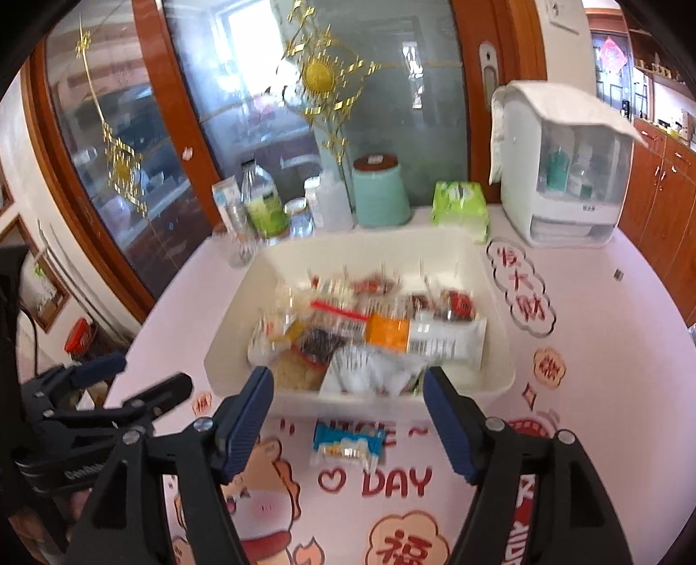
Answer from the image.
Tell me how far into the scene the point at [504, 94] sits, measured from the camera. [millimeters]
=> 318mm
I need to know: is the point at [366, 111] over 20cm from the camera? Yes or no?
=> Yes
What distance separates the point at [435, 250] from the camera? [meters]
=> 0.376m
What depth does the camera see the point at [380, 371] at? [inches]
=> 8.2in
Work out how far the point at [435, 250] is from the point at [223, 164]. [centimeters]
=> 53.7cm
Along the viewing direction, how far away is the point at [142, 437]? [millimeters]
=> 59mm
